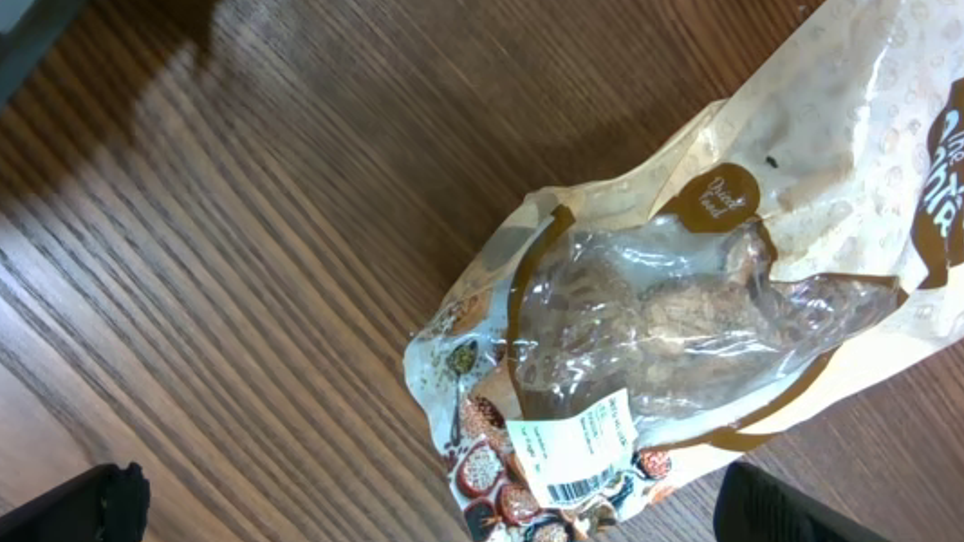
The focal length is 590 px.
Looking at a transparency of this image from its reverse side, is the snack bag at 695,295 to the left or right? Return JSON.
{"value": "left"}
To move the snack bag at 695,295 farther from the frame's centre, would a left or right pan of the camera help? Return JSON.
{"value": "left"}
